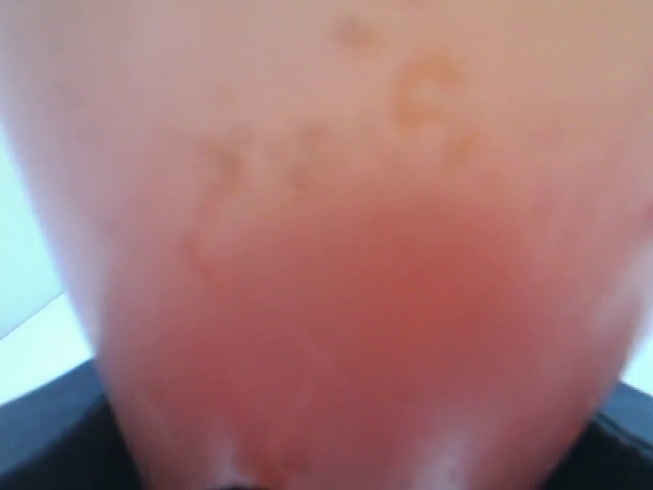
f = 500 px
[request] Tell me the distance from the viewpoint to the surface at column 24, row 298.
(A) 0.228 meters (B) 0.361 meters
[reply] B
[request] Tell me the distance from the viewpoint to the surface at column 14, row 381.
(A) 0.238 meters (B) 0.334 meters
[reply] B
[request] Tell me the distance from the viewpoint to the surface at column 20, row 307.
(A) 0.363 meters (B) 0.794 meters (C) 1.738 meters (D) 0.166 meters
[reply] A
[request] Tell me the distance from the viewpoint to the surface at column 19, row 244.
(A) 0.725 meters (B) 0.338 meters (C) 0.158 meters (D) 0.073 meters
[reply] B
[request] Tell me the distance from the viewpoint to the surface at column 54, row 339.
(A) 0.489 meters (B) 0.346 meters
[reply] B
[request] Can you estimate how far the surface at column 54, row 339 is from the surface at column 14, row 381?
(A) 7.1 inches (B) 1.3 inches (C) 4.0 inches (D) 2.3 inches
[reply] B
